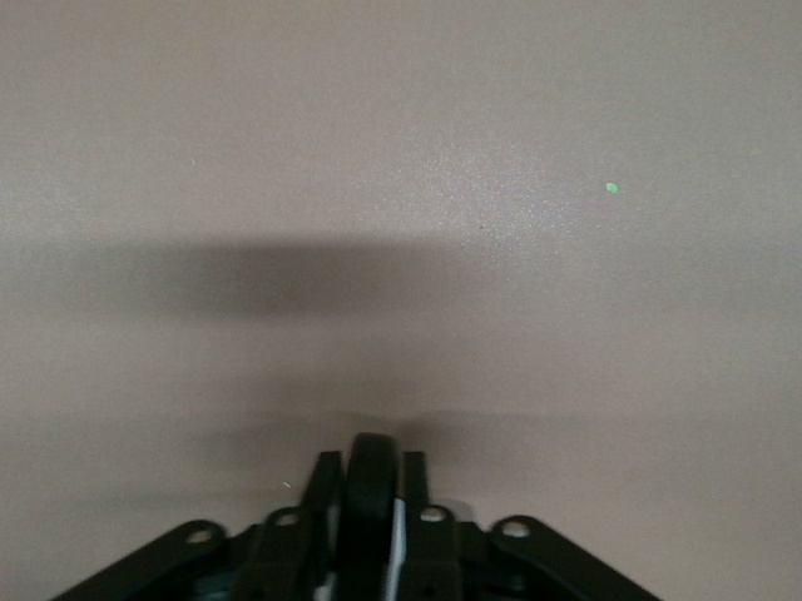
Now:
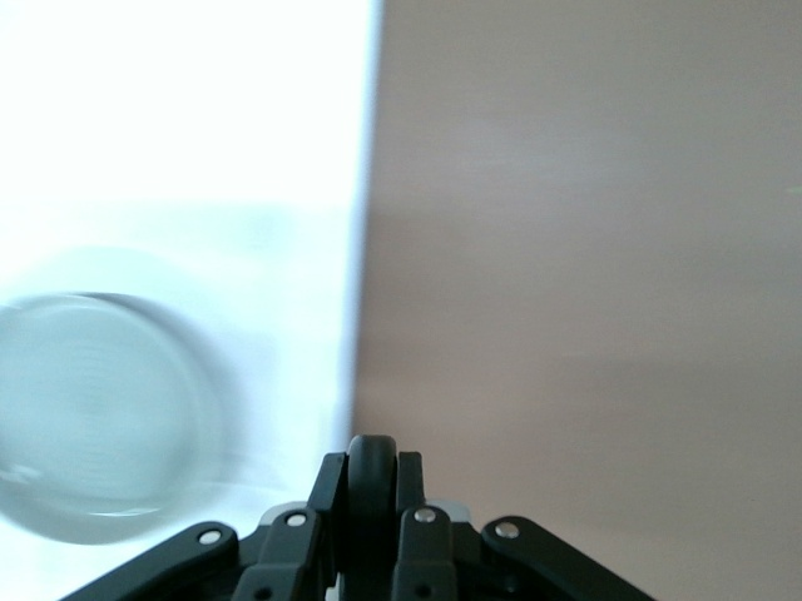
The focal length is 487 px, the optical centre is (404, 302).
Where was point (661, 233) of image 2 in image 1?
[394, 277]
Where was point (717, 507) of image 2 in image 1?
out of view
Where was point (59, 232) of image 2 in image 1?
out of view
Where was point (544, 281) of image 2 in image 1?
[215, 371]
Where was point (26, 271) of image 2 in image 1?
out of view
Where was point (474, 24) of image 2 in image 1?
out of view
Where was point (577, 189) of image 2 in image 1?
[240, 217]
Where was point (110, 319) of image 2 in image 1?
out of view
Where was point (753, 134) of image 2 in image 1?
[517, 103]
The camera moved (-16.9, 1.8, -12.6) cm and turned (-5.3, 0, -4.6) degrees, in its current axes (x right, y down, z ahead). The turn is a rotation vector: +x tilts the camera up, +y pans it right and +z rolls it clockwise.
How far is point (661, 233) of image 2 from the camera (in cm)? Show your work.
In image 1: (394, 277)
Lens distortion: small
Without the rotation = (394, 277) rotated by (5.3, 0, 4.6) degrees = (398, 231)
Shift in x = 398 - 661 = -263 px
Pixels from centre = 398 - 404 = -6 px
Depth = (focal length * move right - pixels from centre * move ahead) / shift = (487 * (-16.9) - (-6) * (-12.6)) / (-263) = (-8230.3 - 75.6) / (-263) = -8305.9 / (-263) = 31.6 cm
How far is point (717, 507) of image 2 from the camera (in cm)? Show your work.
In image 1: out of view, so can't triangulate
Depth by eye ~ 35.4 cm
